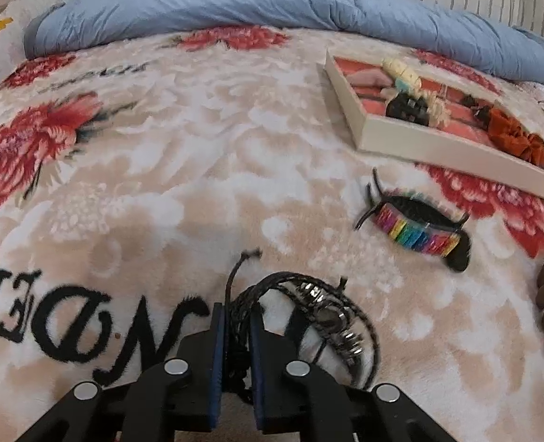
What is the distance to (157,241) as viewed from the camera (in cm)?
16.3

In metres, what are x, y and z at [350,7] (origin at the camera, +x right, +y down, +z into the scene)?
(0.231, -0.578, 0.616)

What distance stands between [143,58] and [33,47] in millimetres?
565

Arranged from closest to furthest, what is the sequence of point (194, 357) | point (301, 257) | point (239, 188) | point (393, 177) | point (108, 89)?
point (194, 357) → point (301, 257) → point (239, 188) → point (393, 177) → point (108, 89)

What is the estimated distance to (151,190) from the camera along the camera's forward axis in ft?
0.630

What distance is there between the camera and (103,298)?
13.5 centimetres

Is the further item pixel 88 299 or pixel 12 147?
pixel 12 147

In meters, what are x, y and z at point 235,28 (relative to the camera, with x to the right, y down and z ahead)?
(-0.076, -0.486, 0.617)

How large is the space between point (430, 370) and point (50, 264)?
22.9 cm

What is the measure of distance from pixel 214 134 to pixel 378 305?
188 mm

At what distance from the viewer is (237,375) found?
0.339ft

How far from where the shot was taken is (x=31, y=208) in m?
0.176

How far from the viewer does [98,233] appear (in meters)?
0.164

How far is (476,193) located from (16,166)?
458 millimetres

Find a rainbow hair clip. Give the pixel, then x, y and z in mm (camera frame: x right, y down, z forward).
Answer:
(421,230), at (93, 4, 165)

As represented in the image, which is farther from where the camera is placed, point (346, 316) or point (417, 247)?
point (417, 247)

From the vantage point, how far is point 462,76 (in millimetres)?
542

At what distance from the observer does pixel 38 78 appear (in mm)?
491

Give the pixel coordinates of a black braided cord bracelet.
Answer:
[322,313]
